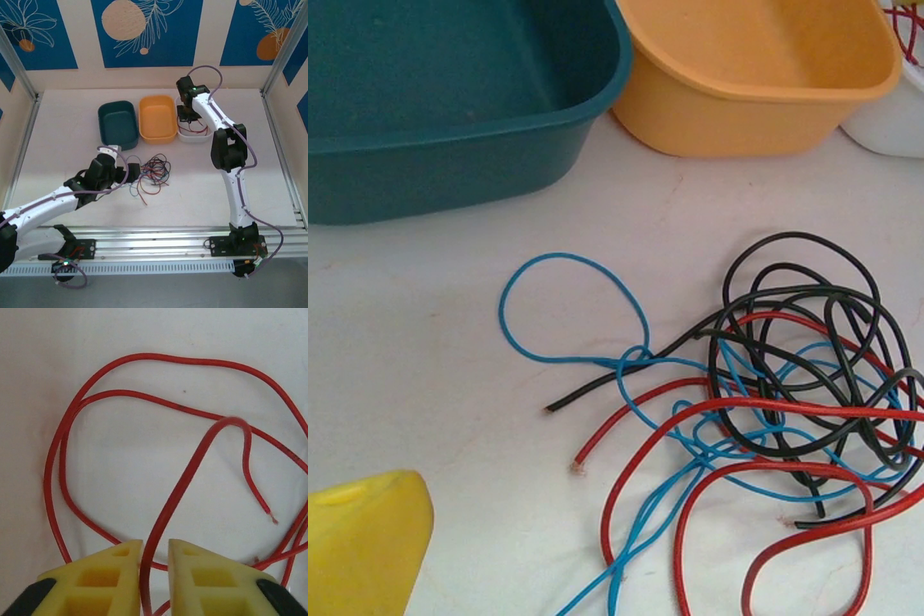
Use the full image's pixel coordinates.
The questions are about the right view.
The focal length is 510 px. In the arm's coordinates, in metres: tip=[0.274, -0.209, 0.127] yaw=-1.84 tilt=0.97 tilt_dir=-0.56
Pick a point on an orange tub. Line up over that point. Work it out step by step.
Orange tub: pixel (750, 116)
Going straight down, the gripper lands at: (565, 525)
Gap right in the picture ≈ 0.062 m
Gap up in the picture ≈ 0.178 m
Picture right, in the arm's axes = (cos(yaw), sin(yaw)) = (cos(-1.84), sin(-1.84)) = (-0.266, -0.964)
Picture up, in the arm's axes = (-sin(yaw), cos(yaw)) = (0.964, -0.266)
Move = gap right · picture right + gap up · picture up = 0.062 · (-0.266, -0.964) + 0.178 · (0.964, -0.266) = (0.155, -0.107) m
Target = tip + move = (0.274, -0.209) + (0.155, -0.107) = (0.429, -0.316) m
Distance to move = √(0.155² + (-0.107)²) = 0.188 m
Already lined up (within 0.02 m)? 0.188 ≥ 0.02, so no
